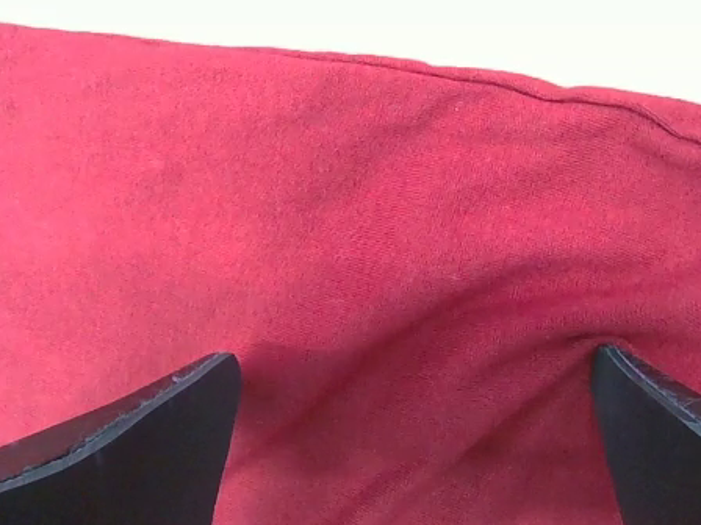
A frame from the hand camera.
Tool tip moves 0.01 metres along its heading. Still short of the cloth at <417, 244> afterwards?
yes
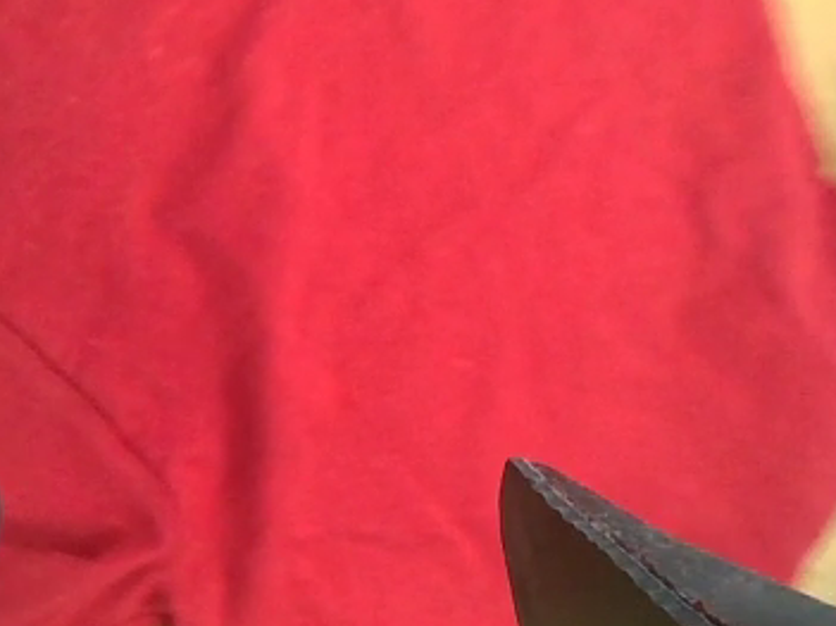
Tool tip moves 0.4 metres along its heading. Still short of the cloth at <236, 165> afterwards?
no
